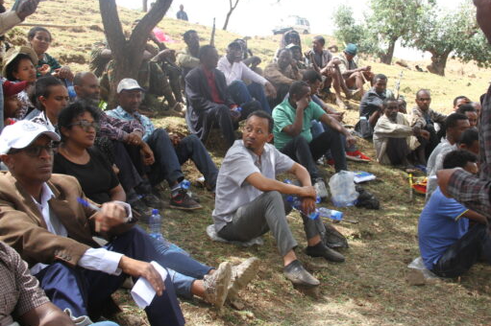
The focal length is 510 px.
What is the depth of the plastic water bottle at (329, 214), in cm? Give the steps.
Edge pixels: (316, 210), (343, 216)
Physical size ≈ 30.6 cm
Apparent size = sqrt((343 - 316)^2 + (216 - 210)^2) = 28 px
Depth = focal length * physical size / apparent size = 510 * 30.6 / 28 = 557.4 cm
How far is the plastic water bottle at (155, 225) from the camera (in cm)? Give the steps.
Edge pixels: (154, 208), (157, 238)
Physical size ≈ 28.3 cm
Apparent size = sqrt((157 - 154)^2 + (238 - 208)^2) = 30 px
Depth = focal length * physical size / apparent size = 510 * 28.3 / 30 = 481.1 cm
